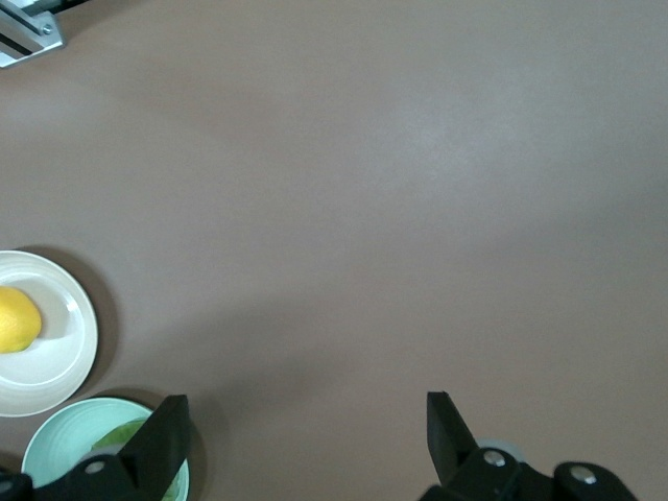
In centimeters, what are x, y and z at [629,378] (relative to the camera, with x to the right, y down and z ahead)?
(37.5, 16.1, 51.1)

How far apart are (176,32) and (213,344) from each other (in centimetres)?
38.2

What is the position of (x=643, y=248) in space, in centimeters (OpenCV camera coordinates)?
(38.6, -0.4, 50.2)

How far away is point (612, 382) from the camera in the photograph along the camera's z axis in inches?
20.12

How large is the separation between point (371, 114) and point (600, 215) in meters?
0.313

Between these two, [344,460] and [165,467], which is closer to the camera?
[165,467]

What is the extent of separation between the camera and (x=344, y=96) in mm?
488

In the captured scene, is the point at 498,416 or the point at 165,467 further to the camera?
the point at 498,416

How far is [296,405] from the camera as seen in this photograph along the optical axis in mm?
507

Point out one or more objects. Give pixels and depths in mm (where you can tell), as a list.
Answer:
- lettuce [120,435]
- lemon [17,319]: 440 mm

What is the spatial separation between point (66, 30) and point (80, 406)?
450mm

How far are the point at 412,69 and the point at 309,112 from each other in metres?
0.136

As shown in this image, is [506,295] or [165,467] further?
[506,295]

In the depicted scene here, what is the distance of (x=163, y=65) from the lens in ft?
1.586

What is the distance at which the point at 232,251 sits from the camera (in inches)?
19.51

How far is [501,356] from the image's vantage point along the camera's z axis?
507 millimetres

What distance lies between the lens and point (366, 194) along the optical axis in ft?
1.622

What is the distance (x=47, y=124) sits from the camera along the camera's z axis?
0.484 meters
